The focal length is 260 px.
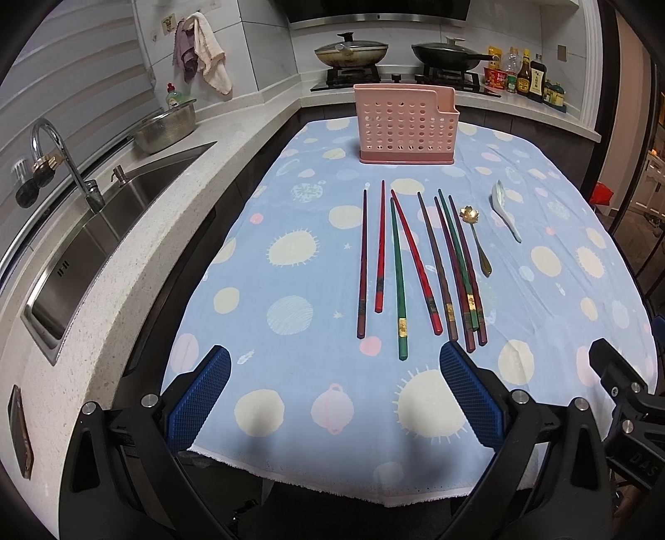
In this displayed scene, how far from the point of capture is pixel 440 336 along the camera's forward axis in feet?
0.712

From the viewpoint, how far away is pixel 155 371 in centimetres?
24.2

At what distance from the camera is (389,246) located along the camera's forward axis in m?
0.298

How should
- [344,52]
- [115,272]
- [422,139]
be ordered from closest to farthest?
[115,272], [422,139], [344,52]

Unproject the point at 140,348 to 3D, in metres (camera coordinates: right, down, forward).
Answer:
(-0.227, 0.093, 0.228)

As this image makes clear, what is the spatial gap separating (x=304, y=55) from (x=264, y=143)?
0.987 m

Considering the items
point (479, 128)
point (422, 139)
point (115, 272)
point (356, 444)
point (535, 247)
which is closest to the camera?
point (356, 444)

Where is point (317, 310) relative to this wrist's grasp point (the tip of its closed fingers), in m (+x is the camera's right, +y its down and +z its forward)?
(-0.016, 0.006, 0.123)

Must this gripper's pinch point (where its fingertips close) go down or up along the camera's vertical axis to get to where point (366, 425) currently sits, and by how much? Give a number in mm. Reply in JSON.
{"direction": "down", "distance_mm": 89}

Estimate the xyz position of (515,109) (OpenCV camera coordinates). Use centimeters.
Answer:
(66.2, -58.2, 60.7)

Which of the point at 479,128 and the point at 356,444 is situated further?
the point at 479,128

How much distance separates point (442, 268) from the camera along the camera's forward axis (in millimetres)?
264

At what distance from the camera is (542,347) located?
18.4 cm

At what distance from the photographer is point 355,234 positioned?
318 mm

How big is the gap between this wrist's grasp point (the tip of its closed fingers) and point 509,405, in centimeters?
9.2

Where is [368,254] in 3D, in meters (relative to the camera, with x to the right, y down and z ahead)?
(0.041, -0.018, 0.295)

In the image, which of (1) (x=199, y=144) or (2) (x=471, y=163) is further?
(1) (x=199, y=144)

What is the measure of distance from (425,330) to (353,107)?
817 millimetres

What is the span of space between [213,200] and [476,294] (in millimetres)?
397

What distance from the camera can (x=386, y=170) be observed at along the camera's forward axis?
419 mm

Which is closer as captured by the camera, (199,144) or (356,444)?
(356,444)

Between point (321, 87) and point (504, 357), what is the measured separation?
1.009m

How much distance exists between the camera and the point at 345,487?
141mm

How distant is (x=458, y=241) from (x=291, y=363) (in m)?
0.235

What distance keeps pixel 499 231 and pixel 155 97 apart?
4.123 feet

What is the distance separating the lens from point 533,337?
19.4cm

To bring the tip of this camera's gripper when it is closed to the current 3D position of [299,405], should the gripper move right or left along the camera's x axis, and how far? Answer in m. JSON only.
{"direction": "left", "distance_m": 0.028}
